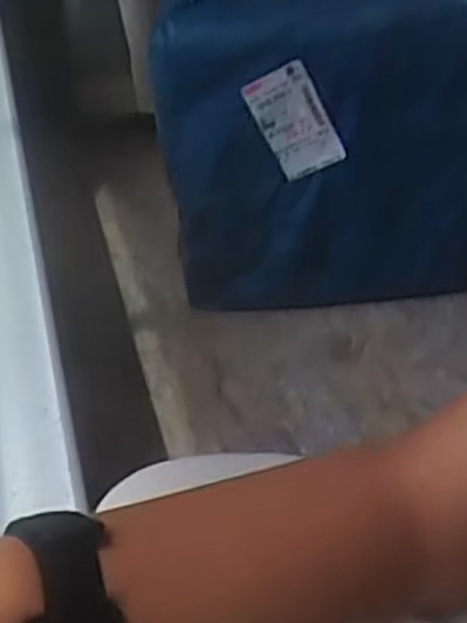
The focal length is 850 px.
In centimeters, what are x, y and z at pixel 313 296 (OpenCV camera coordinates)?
(10.5, -1.9, 114.4)

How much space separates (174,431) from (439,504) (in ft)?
2.279

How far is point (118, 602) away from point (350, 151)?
803 millimetres

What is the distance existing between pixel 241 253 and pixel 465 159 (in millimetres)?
290

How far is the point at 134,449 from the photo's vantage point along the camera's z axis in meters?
1.429

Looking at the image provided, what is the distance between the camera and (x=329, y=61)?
3.154 ft

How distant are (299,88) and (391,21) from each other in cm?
11.6

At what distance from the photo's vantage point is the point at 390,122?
1006 mm

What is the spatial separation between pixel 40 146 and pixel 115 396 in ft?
1.470

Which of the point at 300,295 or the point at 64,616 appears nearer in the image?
the point at 64,616

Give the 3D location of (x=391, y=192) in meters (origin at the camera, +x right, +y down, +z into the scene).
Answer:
(0.191, -0.143, 1.065)

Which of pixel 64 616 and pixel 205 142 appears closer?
pixel 64 616

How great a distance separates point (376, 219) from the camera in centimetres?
108.4

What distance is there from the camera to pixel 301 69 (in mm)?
969

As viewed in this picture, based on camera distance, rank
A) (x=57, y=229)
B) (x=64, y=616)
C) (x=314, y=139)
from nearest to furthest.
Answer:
(x=64, y=616) < (x=314, y=139) < (x=57, y=229)

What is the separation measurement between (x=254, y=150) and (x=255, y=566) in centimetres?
77.6

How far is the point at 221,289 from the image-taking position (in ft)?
3.697

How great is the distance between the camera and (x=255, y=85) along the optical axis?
98.2 cm

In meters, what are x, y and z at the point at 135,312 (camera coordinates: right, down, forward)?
(-0.139, 0.002, 1.203)

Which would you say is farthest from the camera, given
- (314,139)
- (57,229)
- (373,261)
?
(57,229)

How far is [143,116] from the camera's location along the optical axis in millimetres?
1545

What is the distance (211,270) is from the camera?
1114mm

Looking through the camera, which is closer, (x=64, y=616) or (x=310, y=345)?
(x=64, y=616)
